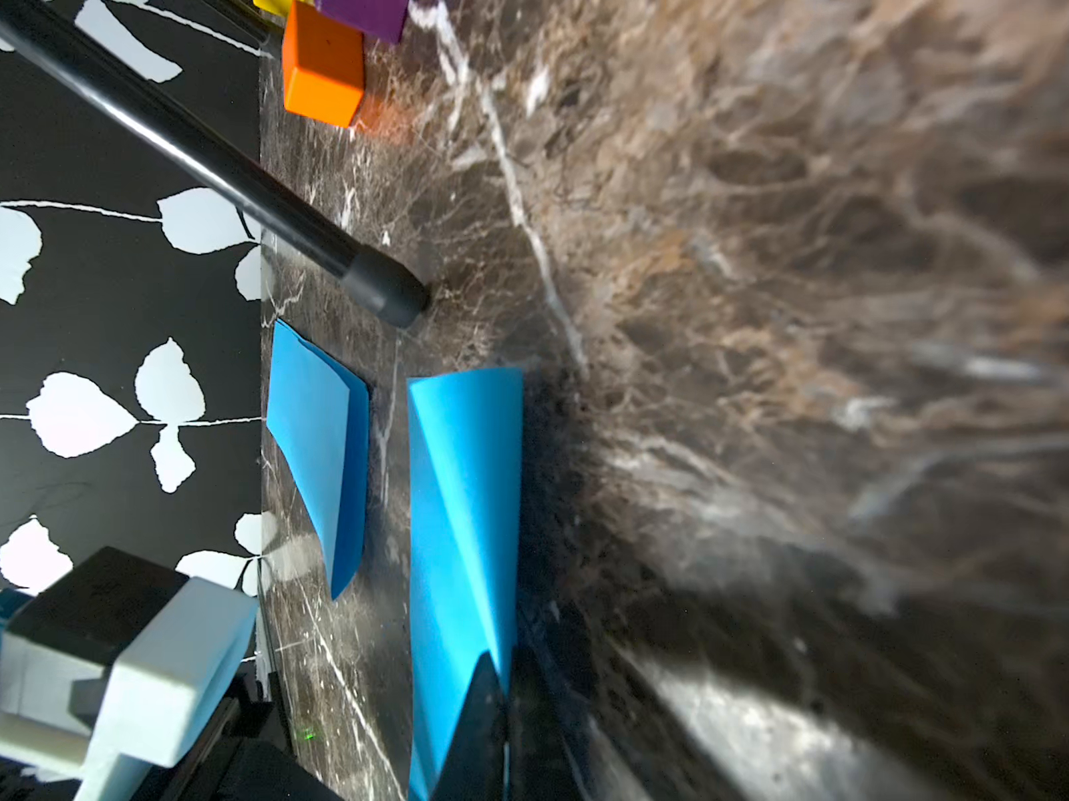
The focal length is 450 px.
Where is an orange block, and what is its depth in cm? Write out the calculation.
Pixel: (321, 43)
Edges: (282, 64), (363, 64)
Size in the image = 363 - 282 = 81 px
Physical size ~ 3.3 cm
Depth = focal length * physical size / size in the image = 450 * 3.3 / 81 = 18.3 cm
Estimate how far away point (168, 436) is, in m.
0.596
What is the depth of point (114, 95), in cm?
11.6
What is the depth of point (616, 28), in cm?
8.3
